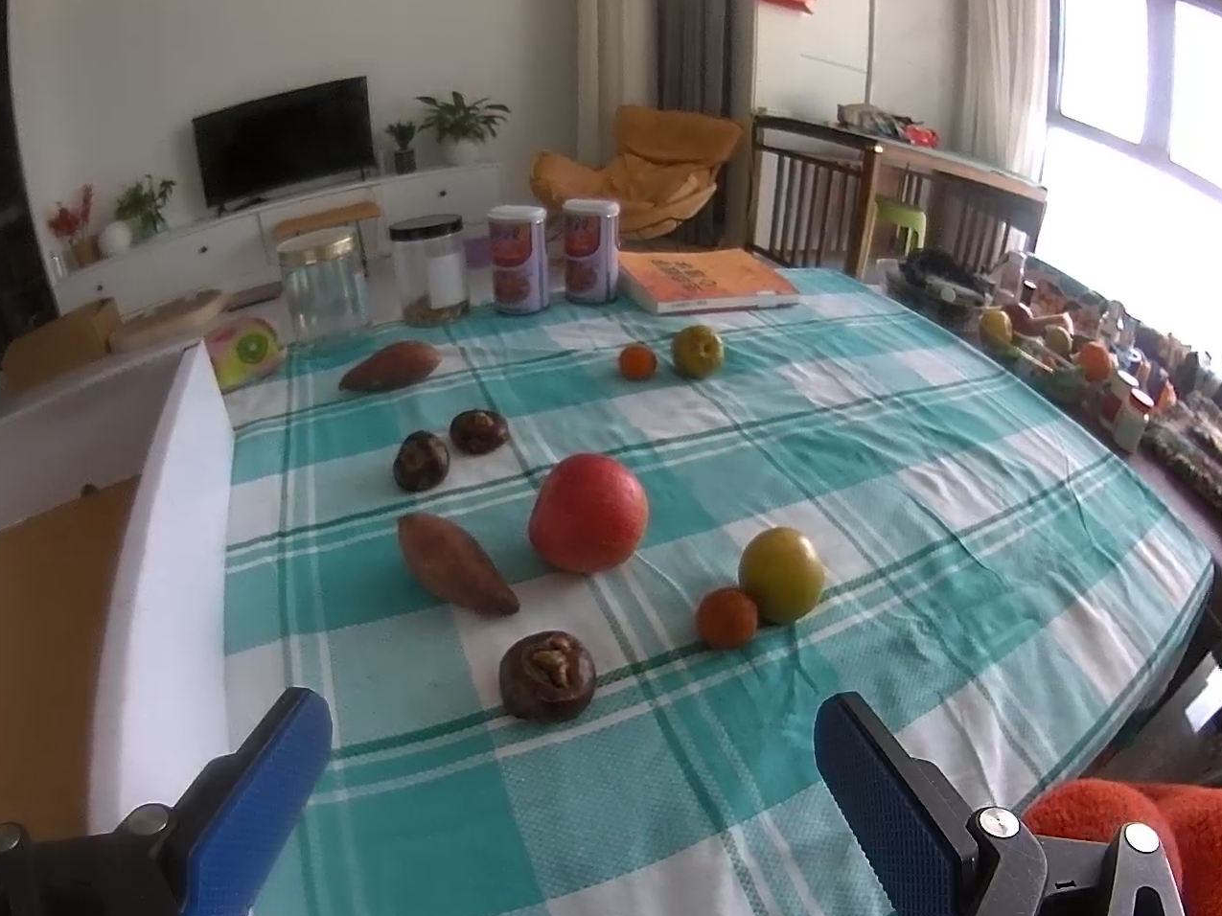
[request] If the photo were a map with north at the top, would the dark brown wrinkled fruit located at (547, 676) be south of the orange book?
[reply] Yes.
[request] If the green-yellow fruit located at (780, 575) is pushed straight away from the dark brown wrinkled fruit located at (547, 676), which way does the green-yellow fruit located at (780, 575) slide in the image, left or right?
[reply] Right.
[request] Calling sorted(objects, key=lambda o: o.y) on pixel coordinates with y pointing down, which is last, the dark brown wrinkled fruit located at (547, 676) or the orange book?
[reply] The dark brown wrinkled fruit.
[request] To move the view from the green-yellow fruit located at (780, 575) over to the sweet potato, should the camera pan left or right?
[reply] Left.
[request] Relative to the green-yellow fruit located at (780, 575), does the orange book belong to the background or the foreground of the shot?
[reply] The background.
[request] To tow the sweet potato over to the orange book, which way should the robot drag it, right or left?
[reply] Right.
